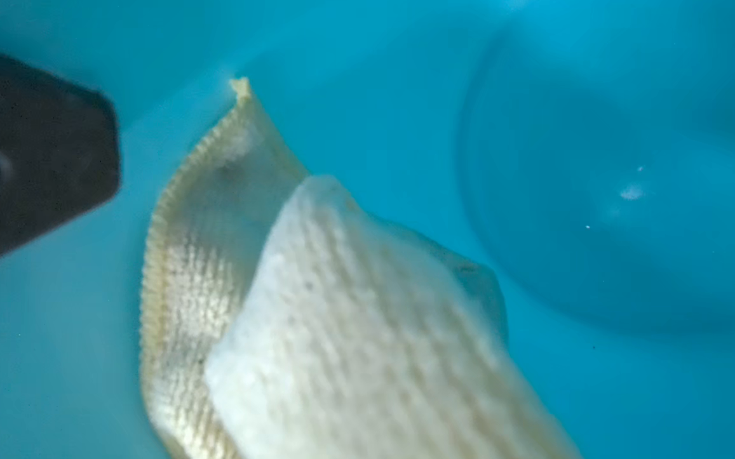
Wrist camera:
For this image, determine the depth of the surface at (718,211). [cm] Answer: 16.1
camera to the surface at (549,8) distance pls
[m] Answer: 0.155
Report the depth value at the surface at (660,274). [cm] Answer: 17.0
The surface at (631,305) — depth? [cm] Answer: 17.4
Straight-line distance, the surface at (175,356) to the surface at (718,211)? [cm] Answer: 18.1
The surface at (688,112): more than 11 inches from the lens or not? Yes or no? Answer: no
